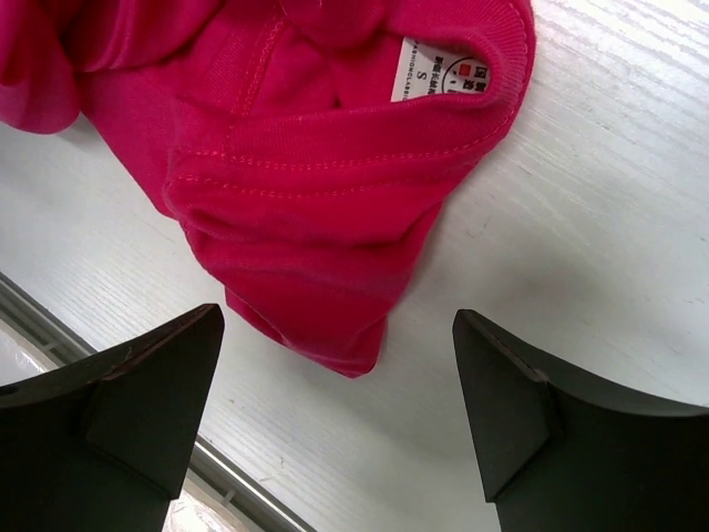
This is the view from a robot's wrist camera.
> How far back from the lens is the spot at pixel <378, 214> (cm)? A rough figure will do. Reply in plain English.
Seen from the camera, the spot at pixel <378, 214> lies at a depth of 14 centimeters.
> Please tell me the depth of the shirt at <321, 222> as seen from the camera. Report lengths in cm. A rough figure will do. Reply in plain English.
Seen from the camera, the shirt at <321, 222> lies at a depth of 13 centimeters.
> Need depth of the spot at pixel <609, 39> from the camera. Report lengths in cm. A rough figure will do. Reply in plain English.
Seen from the camera, the spot at pixel <609, 39> lies at a depth of 12 centimeters.
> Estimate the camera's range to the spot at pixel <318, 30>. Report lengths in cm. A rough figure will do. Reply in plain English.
The spot at pixel <318, 30> appears at a camera distance of 13 centimeters.
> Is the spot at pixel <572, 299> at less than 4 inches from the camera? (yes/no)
No.
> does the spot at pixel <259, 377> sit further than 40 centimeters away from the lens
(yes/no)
No.
